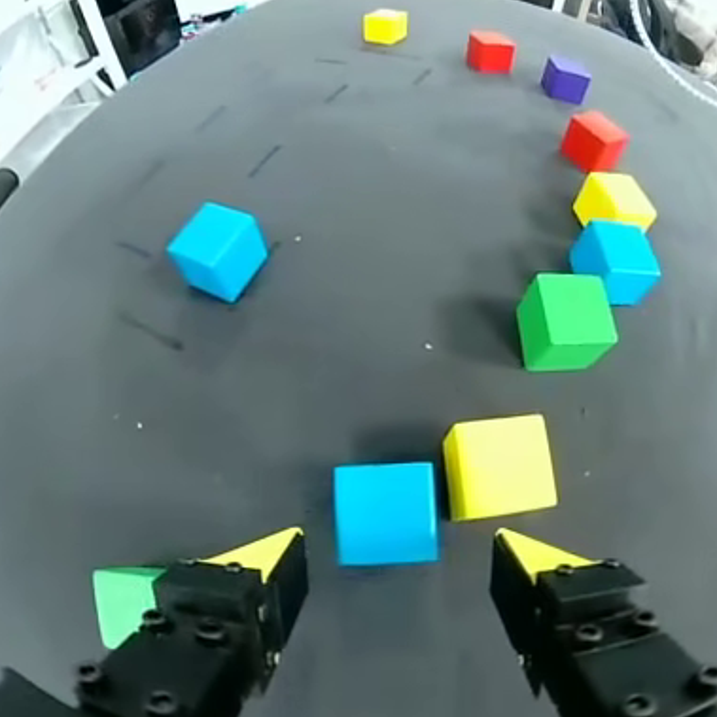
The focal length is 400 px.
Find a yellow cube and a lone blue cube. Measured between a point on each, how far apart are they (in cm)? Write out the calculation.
Yellow cube: at (498, 464), depth ≈ 11.7 cm
Lone blue cube: at (220, 250), depth ≈ 14.5 cm
Gap in the image plane ≈ 13.0 cm
Depth gap = 14.5 - 11.7 = 2.8 cm
Total distance = sqrt(gap in the image plane^2 + depth gap^2) = sqrt(13.0^2 + 2.8^2) = 13.3 cm
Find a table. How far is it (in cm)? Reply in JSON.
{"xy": [345, 150], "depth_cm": 20.7}
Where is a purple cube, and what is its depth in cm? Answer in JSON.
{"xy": [568, 78], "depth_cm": 22.0}
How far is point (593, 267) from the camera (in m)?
0.159
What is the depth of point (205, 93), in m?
0.243
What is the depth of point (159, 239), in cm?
18.3
